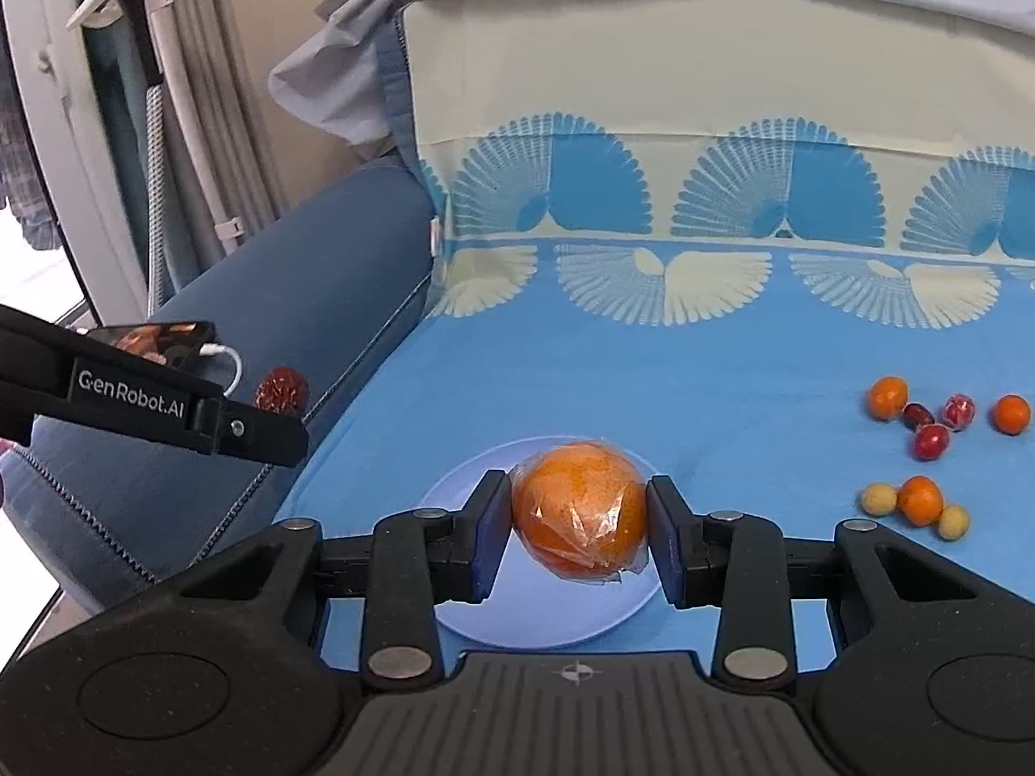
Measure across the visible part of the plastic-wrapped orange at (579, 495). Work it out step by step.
Physical size ≈ 3.3 cm
Edge pixels: (579, 442), (579, 580)
Size in the image = 580 - 442 = 138 px
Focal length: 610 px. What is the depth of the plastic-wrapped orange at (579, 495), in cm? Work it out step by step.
Distance = focal length * physical size / size in the image = 610 * 3.3 / 138 = 14.6 cm
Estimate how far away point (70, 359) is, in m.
0.099
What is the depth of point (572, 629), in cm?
36.4
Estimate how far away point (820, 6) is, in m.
0.609
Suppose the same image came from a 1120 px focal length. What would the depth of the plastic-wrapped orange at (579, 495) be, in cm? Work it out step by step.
Distance = focal length * physical size / size in the image = 1120 * 3.3 / 138 = 26.8 cm
